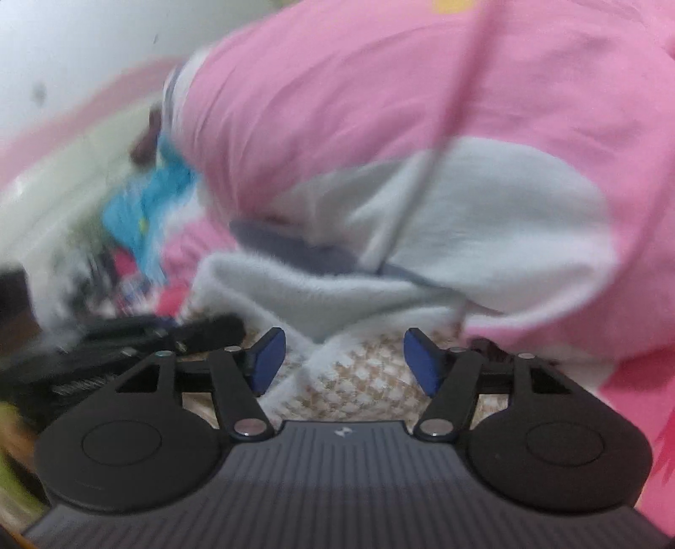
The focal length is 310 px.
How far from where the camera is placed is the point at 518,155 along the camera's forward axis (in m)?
0.119

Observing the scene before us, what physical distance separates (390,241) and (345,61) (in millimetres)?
107

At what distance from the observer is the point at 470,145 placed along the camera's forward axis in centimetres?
12.9

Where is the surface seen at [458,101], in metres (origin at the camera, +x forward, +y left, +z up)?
(0.128, -0.055, 0.077)

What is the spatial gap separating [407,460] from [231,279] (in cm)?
13.1

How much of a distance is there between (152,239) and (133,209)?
183 mm

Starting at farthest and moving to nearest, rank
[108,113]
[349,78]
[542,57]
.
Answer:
[108,113] → [349,78] → [542,57]

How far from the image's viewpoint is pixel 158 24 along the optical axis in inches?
39.52

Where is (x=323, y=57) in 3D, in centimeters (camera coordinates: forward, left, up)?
(15.6, 1.1, 12.0)

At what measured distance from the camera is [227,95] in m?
0.194

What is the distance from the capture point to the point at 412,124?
0.139 meters

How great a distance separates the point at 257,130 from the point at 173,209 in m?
0.397

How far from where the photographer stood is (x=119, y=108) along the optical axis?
3.046ft

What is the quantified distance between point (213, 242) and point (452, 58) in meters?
0.338

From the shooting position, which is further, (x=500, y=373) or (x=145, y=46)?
(x=145, y=46)

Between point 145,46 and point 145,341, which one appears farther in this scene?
point 145,46

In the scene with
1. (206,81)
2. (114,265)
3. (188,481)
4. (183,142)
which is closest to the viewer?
(188,481)

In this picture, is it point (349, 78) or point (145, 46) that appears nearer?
point (349, 78)

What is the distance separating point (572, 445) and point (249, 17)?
2.189 meters

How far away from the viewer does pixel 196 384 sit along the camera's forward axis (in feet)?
0.257

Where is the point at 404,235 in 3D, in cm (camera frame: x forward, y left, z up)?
(16.9, -3.4, 1.5)

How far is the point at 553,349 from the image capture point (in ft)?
0.550

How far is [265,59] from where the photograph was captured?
0.581 feet
